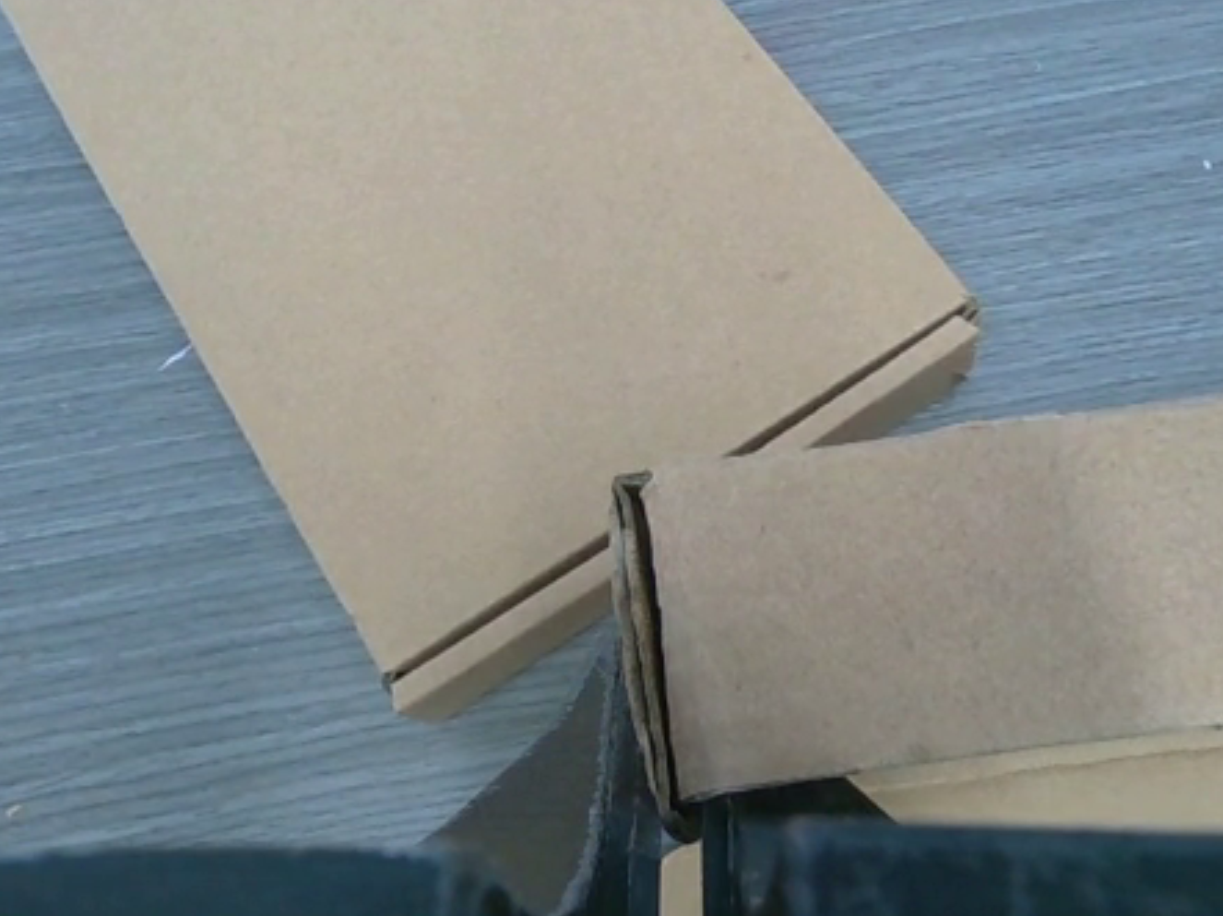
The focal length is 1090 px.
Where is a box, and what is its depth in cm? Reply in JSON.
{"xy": [499, 233], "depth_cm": 21.7}
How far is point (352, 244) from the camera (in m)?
0.218
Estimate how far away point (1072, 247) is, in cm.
24.4
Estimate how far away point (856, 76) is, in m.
0.260
